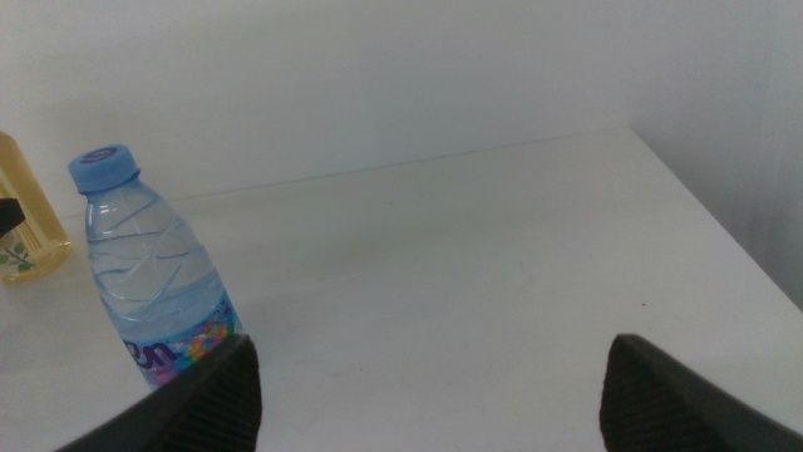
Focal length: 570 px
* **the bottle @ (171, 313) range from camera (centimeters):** 32.9
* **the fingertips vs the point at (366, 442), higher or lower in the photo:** higher
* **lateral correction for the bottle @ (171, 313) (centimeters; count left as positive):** +13.9
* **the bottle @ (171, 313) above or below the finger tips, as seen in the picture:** above
